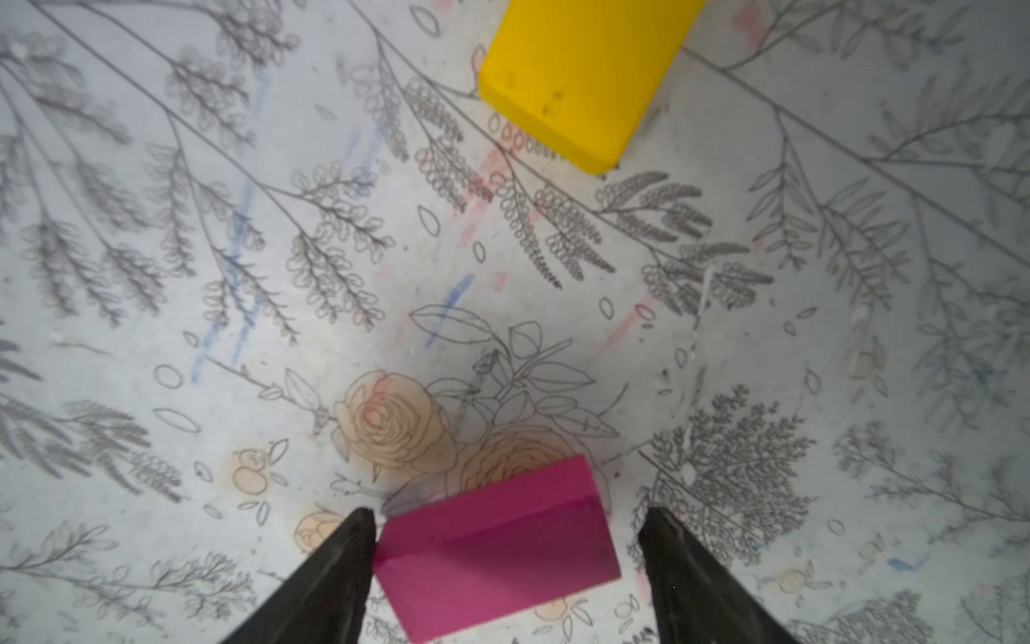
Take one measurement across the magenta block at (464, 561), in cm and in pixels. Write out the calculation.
True size ≈ 6.0 cm
Edges: (383, 588), (604, 515)
Apparent size = √((604 − 383)² + (588 − 515)²) = 233 px
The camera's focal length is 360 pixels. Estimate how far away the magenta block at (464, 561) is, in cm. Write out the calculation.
Depth = focal length × true size / apparent size = 360 × 6.0 / 233 = 9.3 cm
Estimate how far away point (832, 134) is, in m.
0.084
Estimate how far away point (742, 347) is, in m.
0.097
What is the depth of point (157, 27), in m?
0.071
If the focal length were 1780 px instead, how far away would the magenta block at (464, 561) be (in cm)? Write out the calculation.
Depth = focal length × true size / apparent size = 1780 × 6.0 / 233 = 45.8 cm
